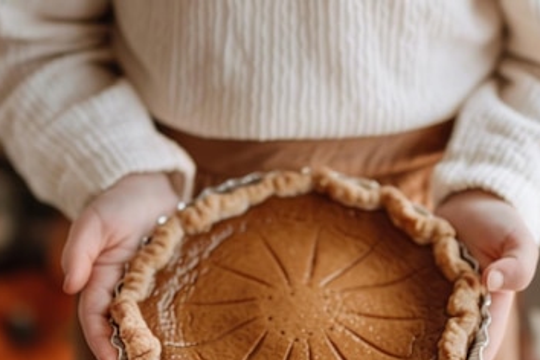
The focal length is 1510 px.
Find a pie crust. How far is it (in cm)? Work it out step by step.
Position in the image: (299, 316)
Endpoints: (113, 319), (485, 310)
Apparent size = √((485 − 113)² + (319 − 310)²) = 372 px
Real size ≈ 21.0 cm
Depth = focal length × real size ÷ apparent size = 1510 × 21.0 ÷ 372 = 85.2 cm
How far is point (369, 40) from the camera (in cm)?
86.1
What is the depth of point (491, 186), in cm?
86.6
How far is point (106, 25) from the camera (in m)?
0.946
